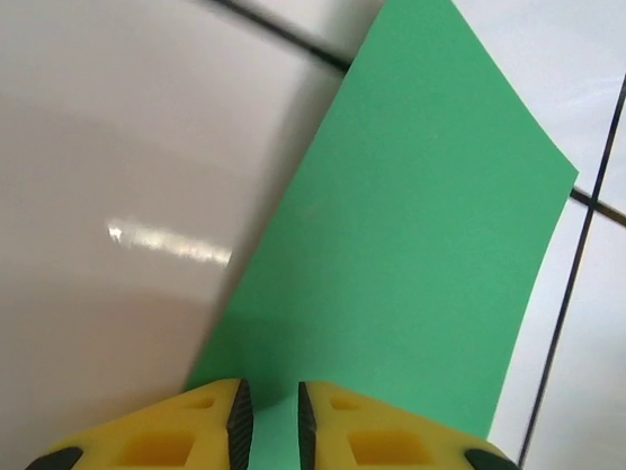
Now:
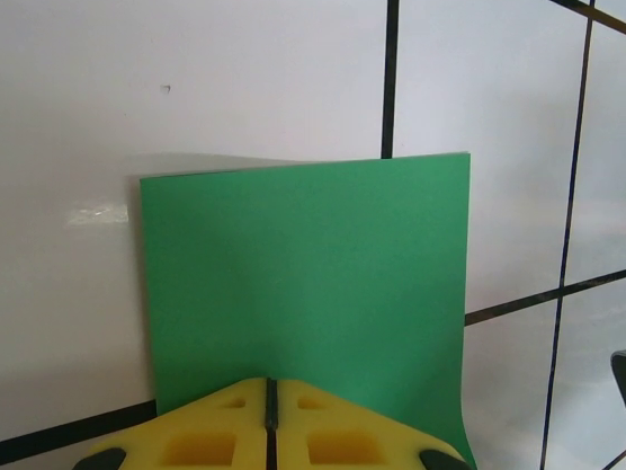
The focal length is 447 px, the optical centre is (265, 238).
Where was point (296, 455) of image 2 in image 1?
on the gripper
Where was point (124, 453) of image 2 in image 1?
on the gripper
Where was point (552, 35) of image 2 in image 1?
out of view
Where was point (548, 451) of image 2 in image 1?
out of view
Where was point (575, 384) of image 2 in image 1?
out of view
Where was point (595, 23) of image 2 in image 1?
out of view
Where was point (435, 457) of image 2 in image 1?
on the gripper
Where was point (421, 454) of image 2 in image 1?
on the gripper
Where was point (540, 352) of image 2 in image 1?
out of view
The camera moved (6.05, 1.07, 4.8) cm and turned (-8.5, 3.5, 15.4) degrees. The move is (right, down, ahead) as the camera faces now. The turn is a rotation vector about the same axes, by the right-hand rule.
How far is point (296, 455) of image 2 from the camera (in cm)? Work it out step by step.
In image 1: it moves with the camera, so can't triangulate
Depth ≈ 6.3 cm
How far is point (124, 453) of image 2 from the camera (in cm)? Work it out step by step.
In image 1: it moves with the camera, so can't triangulate
Depth ≈ 6.4 cm
